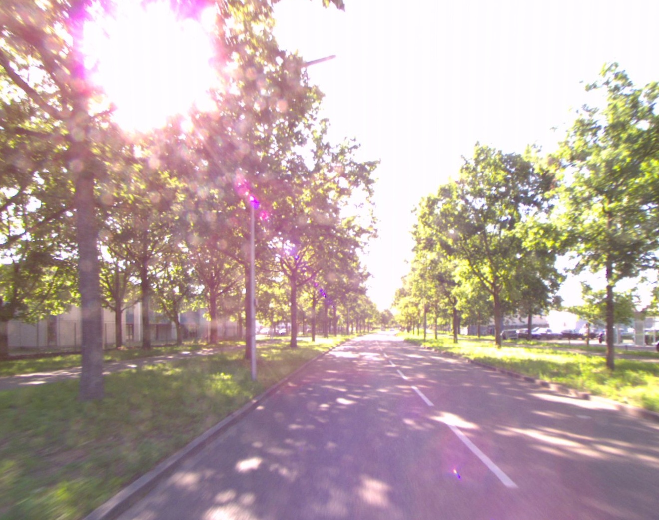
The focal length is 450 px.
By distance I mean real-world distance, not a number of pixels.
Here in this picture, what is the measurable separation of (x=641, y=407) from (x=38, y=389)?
1357 cm

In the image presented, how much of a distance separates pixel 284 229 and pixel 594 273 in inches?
455

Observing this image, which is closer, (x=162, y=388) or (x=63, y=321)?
(x=162, y=388)

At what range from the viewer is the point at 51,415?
7.37 m

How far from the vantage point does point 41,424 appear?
705 cm

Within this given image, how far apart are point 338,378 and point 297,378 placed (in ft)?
4.92

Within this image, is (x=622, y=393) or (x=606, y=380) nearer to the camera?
(x=622, y=393)

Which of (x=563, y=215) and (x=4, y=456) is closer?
(x=4, y=456)

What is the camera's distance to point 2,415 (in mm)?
7454

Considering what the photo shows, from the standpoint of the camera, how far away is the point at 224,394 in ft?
32.5

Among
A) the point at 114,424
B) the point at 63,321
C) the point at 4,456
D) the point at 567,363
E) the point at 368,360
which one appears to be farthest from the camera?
the point at 63,321

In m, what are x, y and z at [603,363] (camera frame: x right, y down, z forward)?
(9.48, 3.53, 14.71)

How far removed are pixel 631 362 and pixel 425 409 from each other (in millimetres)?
12006

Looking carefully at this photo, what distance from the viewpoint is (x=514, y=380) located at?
13405mm

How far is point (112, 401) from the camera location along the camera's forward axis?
8.57 m

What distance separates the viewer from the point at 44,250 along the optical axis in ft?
81.9

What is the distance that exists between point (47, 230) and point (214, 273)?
15993 millimetres

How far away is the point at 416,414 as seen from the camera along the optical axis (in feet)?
26.4

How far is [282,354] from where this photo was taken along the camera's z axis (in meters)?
25.0

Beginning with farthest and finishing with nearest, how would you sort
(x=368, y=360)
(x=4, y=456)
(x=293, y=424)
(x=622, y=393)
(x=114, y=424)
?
(x=368, y=360)
(x=622, y=393)
(x=293, y=424)
(x=114, y=424)
(x=4, y=456)

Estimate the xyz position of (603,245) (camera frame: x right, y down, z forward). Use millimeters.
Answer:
(7929, -404, 12851)

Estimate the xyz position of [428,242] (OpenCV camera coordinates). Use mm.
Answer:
(5604, -876, 25262)

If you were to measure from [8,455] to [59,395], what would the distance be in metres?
4.64
